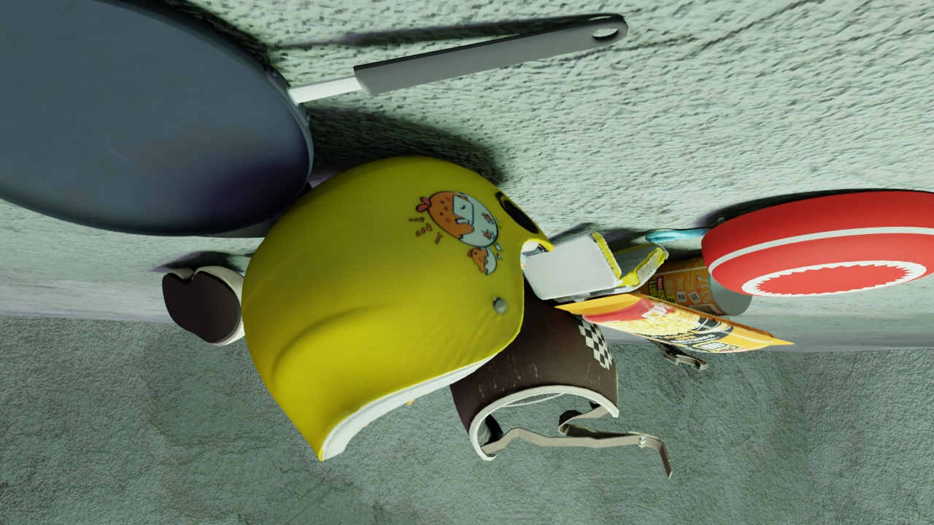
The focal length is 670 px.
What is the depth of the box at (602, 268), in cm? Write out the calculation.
Opposite edges: (524, 275), (667, 253)
Physical size across the view ≈ 16.3 cm
Size in the image = √((667 - 524)² + (275 - 253)²) = 145 px
Depth = focal length × physical size / size in the image = 670 × 16.3 / 145 = 75.3 cm
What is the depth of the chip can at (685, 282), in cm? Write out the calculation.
Opposite edges: (653, 275), (750, 303)
Physical size across the view ≈ 13.1 cm
Size in the image = √((750 - 653)² + (303 - 275)²) = 101 px
Depth = focal length × physical size / size in the image = 670 × 13.1 / 101 = 86.9 cm
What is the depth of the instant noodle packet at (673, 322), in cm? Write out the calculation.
Opposite edges: (557, 306), (792, 343)
Physical size across the view ≈ 27.8 cm
Size in the image = √((792 - 557)² + (343 - 306)²) = 238 px
Depth = focal length × physical size / size in the image = 670 × 27.8 / 238 = 78.3 cm
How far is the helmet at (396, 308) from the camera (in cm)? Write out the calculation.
Opposite edges: (262, 381), (530, 218)
Physical size across the view ≈ 22.0 cm
Size in the image = √((530 - 262)² + (381 - 218)²) = 314 px
Depth = focal length × physical size / size in the image = 670 × 22.0 / 314 = 46.9 cm
